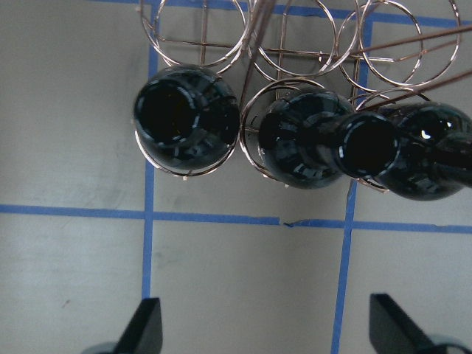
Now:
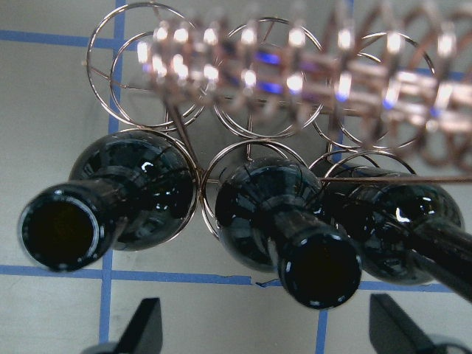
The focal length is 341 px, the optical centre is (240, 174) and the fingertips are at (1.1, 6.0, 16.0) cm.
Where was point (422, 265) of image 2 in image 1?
[447, 176]
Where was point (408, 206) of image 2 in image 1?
[431, 127]
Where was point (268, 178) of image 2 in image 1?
[306, 104]
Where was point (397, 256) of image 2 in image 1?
[423, 171]
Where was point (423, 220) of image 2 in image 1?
[444, 135]
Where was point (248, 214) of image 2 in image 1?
[292, 134]
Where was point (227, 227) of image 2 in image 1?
[272, 150]
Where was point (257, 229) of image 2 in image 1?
[301, 146]
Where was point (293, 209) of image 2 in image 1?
[334, 118]
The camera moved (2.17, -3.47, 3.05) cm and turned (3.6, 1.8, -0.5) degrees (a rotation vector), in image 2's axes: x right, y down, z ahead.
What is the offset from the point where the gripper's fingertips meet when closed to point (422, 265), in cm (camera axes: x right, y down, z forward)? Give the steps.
Match in image 1: (447, 176)
Lens distortion: small
Corrected for the turn = (447, 176) rotated by (-3.6, -1.8, 0.5) degrees = (433, 199)
Disparity in y = 199 − 265 = -66 px
Pixels from centre = 199 − 174 = 25 px
Depth = (focal length × move down − pixels from centre × move ahead) / disparity = (341 × (-3.47) − 25 × 3.05) / (-66) = (-1183.27 − 76.25) / (-66) = -1259.52 / (-66) = 19.1 cm
Right of the camera = (x − centre x) × depth / focal length = (422 − 240) × 19.1 / 341 = 10.2 cm
Down from the camera = (y − centre y) × depth / focal length = (265 − 174) × 19.1 / 341 = 5.1 cm
Offset = (right, down, depth) − fingertips = (10.2, 5.1, 19.1) − (1.1, 6.0, 16.0) = (9.1, -0.9, 3.1) cm
Between the fingers? no
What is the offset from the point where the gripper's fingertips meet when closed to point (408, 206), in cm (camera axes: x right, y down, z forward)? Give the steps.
Match in image 1: (431, 127)
Lens distortion: small
Corrected for the turn = (431, 127) rotated by (-3.6, -1.8, 0.5) degrees = (416, 151)
Disparity in y = 151 − 206 = -55 px
Pixels from centre = 151 − 174 = -23 px
Depth = (focal length × move down − pixels from centre × move ahead) / disparity = (341 × (-3.47) − (-23) × 3.05) / (-55) = (-1183.27 − (-70.15)) / (-55) = -1113.12 / (-55) = 20.2 cm
Right of the camera = (x − centre x) × depth / focal length = (408 − 240) × 20.2 / 341 = 10.0 cm
Down from the camera = (y − centre y) × depth / focal length = (206 − 174) × 20.2 / 341 = 1.9 cm
Offset = (right, down, depth) − fingertips = (10.0, 1.9, 20.2) − (1.1, 6.0, 16.0) = (8.9, -4.1, 4.2) cm
Between the fingers? no
